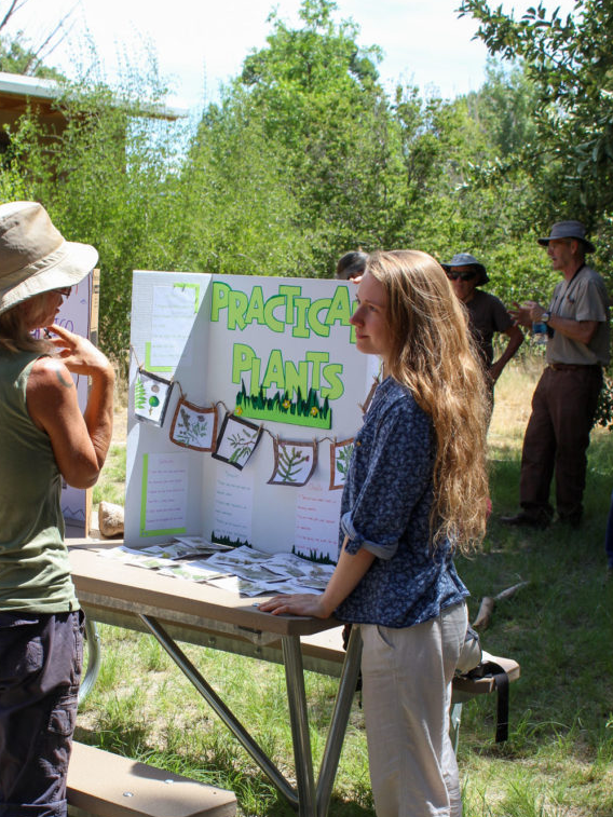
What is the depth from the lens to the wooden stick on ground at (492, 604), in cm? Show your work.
Edges: (525, 580), (476, 631)
Actual span across the view: about 35.8 cm
Span in the image = sqrt((525 - 476)^2 + (631 - 580)^2) = 71 px
Focal length: about 1040 px
Depth = focal length * actual span / span in the image = 1040 * 35.8 / 71 = 524.4 cm
